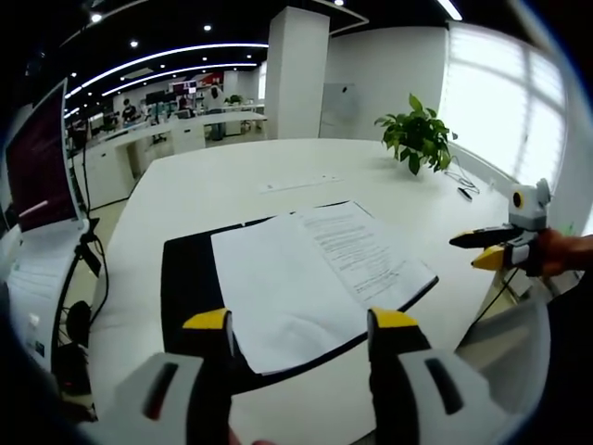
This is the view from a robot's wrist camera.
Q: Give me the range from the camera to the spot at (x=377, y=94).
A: 2.264 meters
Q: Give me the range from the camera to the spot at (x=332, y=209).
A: 0.478 meters
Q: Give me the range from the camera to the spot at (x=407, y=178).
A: 0.763 meters
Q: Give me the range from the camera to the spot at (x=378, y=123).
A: 2.457 meters
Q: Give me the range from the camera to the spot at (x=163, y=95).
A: 3.498 meters
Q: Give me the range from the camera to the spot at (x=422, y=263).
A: 0.339 meters
